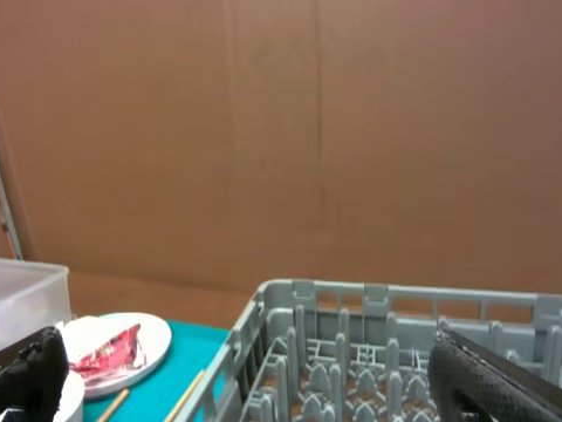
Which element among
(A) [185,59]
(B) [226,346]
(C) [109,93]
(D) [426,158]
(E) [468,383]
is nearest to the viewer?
(E) [468,383]

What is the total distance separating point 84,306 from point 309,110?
0.546 metres

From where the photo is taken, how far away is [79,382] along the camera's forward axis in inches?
15.79

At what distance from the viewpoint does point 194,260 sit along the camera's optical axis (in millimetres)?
751

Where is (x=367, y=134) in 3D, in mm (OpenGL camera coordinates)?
(127, 115, -581)

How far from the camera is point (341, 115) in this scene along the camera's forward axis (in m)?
0.585

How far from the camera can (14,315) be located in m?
0.499

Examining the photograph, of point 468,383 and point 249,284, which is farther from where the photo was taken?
point 249,284

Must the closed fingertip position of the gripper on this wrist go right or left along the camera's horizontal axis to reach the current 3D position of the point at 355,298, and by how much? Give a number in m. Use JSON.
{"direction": "right", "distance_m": 0.105}

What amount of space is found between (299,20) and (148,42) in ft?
0.920

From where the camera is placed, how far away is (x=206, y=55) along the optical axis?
0.628 meters

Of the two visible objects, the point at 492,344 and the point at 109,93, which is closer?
the point at 492,344

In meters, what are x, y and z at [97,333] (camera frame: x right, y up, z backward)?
(-0.287, -0.191, -0.569)

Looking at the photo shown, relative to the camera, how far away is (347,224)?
62.8 centimetres

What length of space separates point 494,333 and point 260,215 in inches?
14.95

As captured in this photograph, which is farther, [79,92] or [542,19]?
[79,92]

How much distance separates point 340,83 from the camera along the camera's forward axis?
22.61 inches

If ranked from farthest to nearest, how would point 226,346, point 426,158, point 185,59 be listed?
point 185,59
point 426,158
point 226,346

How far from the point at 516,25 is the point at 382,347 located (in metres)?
0.438

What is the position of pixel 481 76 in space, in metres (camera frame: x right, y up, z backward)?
(0.261, 0.176, -0.519)

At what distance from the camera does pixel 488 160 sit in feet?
1.777

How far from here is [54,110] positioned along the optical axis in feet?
2.574

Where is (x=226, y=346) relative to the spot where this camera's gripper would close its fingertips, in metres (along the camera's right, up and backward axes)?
(-0.046, -0.101, -0.284)

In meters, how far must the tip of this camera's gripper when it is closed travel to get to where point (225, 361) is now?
0.294

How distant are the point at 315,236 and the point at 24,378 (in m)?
0.588

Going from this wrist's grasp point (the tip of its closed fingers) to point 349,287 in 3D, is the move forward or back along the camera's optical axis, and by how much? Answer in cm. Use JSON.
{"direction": "forward", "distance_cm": 40.2}

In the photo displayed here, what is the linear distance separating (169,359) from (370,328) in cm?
27.6
